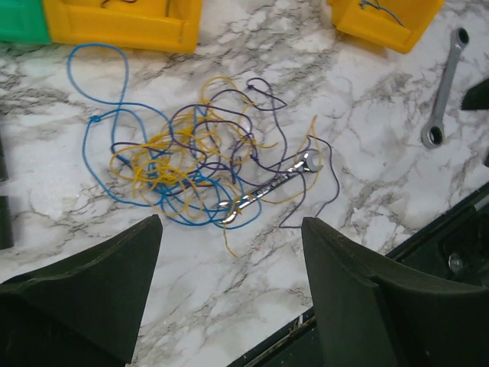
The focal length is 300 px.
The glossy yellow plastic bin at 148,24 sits 20.9 centimeters from the gripper's fingertips.
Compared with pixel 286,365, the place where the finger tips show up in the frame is higher.
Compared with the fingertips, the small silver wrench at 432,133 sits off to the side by 28.4 centimeters to the right.
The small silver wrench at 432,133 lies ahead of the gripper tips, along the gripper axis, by 26.5 centimeters.
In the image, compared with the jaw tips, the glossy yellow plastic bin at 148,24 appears higher.
